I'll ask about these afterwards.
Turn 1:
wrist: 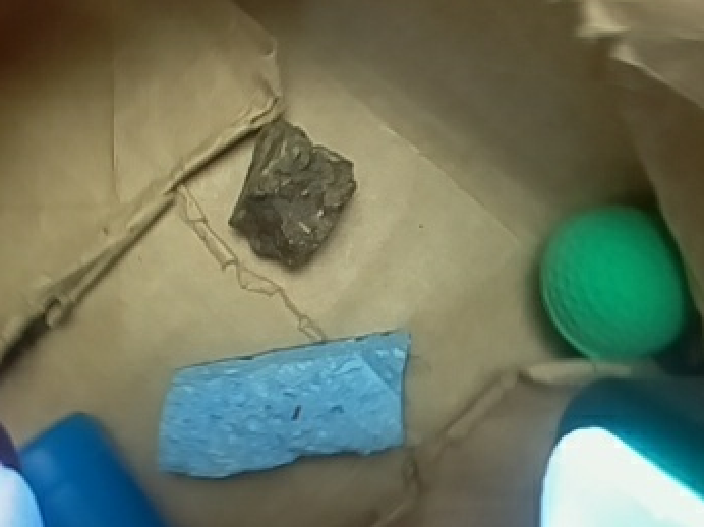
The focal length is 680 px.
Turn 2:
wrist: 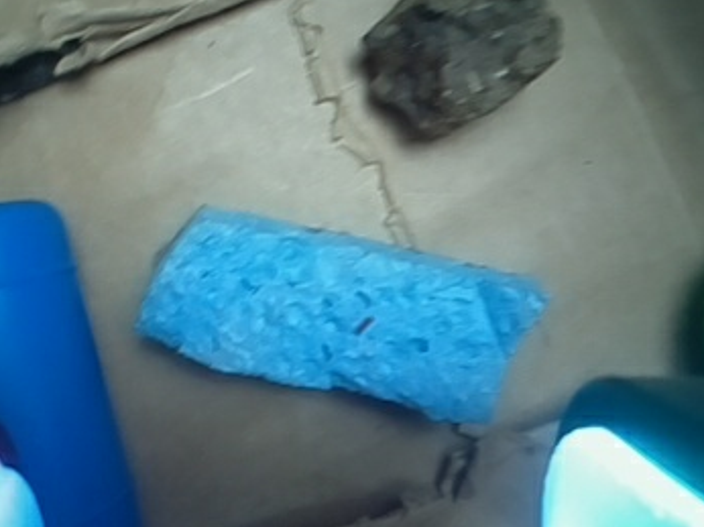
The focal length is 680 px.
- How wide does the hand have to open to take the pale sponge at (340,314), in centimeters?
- ~2.8 centimeters
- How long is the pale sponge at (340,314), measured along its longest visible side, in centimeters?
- ~6.6 centimeters
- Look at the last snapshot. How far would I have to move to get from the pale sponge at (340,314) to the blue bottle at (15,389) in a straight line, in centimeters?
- ~5.7 centimeters
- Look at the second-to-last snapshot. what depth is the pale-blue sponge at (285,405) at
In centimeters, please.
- ~17.6 centimeters
